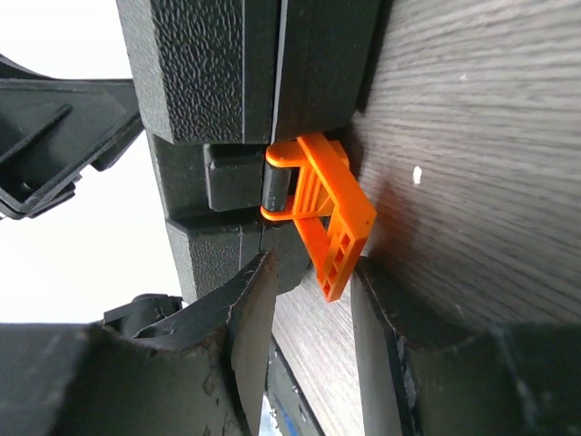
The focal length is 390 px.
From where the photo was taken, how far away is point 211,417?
70 millimetres

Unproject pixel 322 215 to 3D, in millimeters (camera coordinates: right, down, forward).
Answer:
(12, -1, 148)

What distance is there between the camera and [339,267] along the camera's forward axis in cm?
12.6

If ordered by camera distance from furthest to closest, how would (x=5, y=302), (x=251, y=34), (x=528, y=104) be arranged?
(x=5, y=302)
(x=251, y=34)
(x=528, y=104)

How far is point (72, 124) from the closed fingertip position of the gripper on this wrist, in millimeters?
145

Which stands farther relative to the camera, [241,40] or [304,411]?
[304,411]

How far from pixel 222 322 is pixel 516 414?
0.06m

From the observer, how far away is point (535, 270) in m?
0.07

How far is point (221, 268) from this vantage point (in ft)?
0.55

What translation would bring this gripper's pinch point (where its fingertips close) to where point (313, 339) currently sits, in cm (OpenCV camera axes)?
(0.6, 5.6, 8.8)

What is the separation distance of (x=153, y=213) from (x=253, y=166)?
0.64 metres

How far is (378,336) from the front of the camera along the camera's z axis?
0.09m

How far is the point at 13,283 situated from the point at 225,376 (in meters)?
0.76

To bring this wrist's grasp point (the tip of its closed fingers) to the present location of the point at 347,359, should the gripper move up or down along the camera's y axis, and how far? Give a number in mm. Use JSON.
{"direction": "down", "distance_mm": 51}

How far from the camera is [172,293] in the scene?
0.78 meters

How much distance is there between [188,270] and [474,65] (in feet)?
0.43

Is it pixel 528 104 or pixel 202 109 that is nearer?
pixel 528 104

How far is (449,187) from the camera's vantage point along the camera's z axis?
0.10 metres

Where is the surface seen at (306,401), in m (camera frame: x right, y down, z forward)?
(0.012, 0.136, 0.290)

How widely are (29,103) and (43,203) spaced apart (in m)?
0.05

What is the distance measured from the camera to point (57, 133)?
0.20 m

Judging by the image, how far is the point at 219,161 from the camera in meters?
0.13

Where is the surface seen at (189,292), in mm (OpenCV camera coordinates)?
(-46, 34, 183)

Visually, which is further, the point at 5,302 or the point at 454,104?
the point at 5,302

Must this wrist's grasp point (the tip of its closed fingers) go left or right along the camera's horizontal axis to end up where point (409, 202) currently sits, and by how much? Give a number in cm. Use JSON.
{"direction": "right", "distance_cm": 2.7}

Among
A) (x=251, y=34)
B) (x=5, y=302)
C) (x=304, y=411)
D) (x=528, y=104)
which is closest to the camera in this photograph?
(x=528, y=104)

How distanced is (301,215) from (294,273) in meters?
0.06
